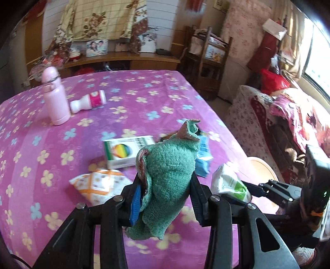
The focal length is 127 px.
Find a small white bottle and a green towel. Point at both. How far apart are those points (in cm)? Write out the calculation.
Small white bottle: pixel (88, 101), depth ≈ 30.9 cm
Green towel: pixel (168, 176), depth ≈ 9.6 cm
Gap in the image plane ≈ 26.6 cm
Depth gap = 30.9 - 9.6 = 21.3 cm
Distance = √(gap in the image plane² + depth gap²) = √(26.6² + 21.3²) = 34.1 cm
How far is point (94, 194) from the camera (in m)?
0.164
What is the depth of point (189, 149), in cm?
11.1
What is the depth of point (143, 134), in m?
0.308
